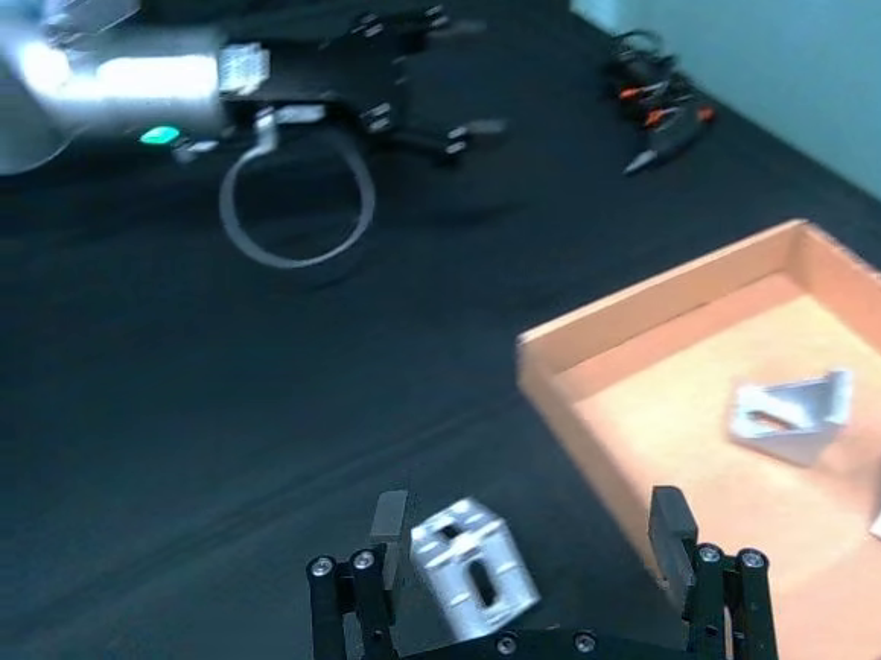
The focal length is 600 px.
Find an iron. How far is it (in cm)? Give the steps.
Pixel: (467, 569)
Opposite edges: (431, 591), (515, 545)
Apparent span = √((515 - 431)² + (591 - 545)²) = 96 px
True span ≈ 3.8 cm
Distance from the camera = focal length · true span / apparent span = 600 · 3.8 / 96 = 23.8 cm
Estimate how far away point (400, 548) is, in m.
0.14
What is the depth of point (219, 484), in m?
0.29
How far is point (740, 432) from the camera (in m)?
0.30
